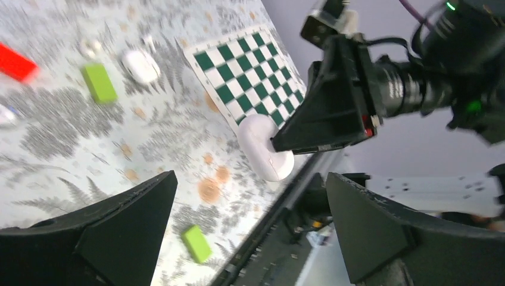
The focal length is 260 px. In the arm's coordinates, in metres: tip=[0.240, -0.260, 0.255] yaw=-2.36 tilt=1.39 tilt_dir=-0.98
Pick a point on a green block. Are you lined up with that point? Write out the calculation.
Green block: at (100, 86)
Going straight down, the gripper lands at: (109, 222)
Gap right in the image ~ -0.052 m
Gap up in the image ~ 0.165 m
Image right, in the arm's axes = (cos(yaw), sin(yaw)) = (cos(-2.36), sin(-2.36)) = (-0.710, -0.704)
Image up, in the arm's axes = (-sin(yaw), cos(yaw)) = (0.704, -0.710)
Move = gap right * image right + gap up * image up = -0.052 * (-0.710, -0.704) + 0.165 * (0.704, -0.710) = (0.153, -0.081) m
Goal = tip + move = (0.240, -0.260) + (0.153, -0.081) = (0.393, -0.341) m
Distance to move = sqrt(0.153**2 + (-0.081)**2) = 0.173 m
Lined up (within 0.02 m)? 0.173 >= 0.02, so no
